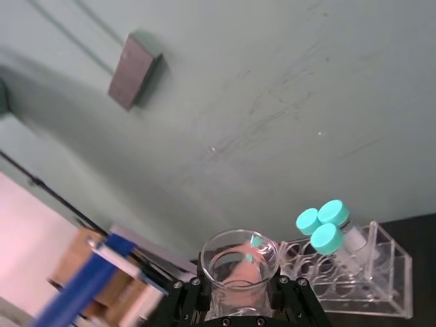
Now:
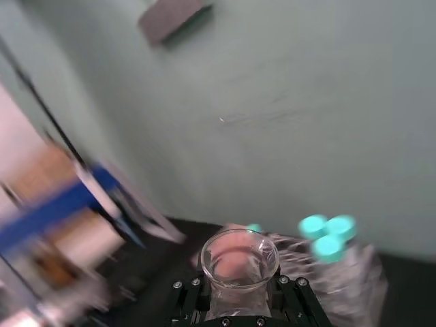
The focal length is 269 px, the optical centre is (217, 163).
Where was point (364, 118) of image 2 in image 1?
[329, 134]
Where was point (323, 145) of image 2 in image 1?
[292, 159]
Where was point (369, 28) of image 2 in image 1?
[331, 48]
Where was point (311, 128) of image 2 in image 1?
[280, 142]
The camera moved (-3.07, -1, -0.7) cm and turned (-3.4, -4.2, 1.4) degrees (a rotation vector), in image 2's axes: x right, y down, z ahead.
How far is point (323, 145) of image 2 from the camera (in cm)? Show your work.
Match in image 1: (292, 159)
Lens distortion: small
Corrected for the turn = (292, 159) rotated by (3.4, 4.2, -1.4) degrees = (314, 141)
Parallax in x = 314 - 323 = -9 px, too small to triangulate
Depth by eye ≈ 75.5 cm
